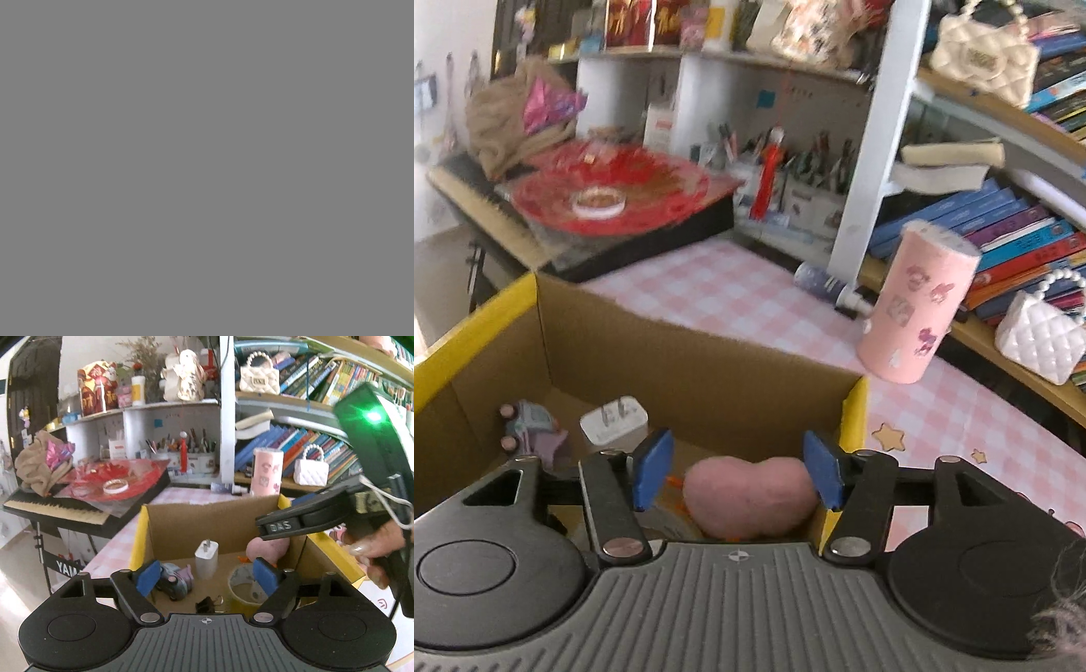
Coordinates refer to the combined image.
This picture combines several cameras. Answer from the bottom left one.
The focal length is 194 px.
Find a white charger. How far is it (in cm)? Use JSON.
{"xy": [206, 557], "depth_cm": 28.4}
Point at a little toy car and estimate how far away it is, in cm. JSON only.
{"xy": [173, 581], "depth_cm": 24.8}
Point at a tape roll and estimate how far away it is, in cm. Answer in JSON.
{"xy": [246, 589], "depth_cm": 27.1}
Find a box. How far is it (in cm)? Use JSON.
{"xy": [166, 525], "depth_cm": 30.7}
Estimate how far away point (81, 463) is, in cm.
75.4
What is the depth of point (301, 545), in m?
0.266
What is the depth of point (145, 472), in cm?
60.9
